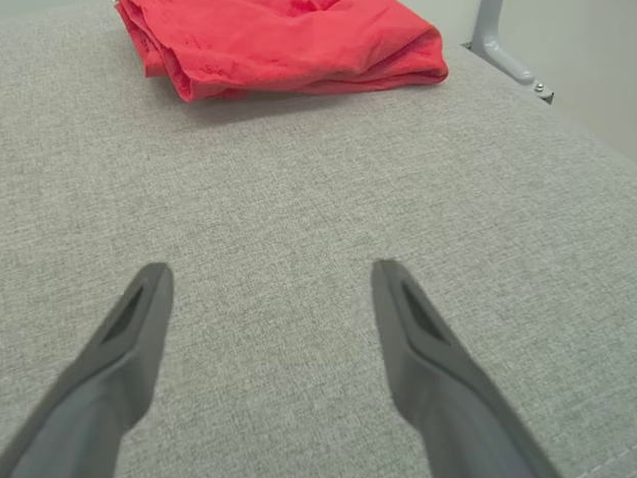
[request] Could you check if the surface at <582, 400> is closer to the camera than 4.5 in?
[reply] No.
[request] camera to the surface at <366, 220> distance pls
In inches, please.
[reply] 8.9 in.
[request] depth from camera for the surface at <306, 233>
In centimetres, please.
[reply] 21.6 cm.
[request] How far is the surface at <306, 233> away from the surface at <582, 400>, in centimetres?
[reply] 11.8 cm.
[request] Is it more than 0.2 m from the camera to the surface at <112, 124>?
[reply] Yes.
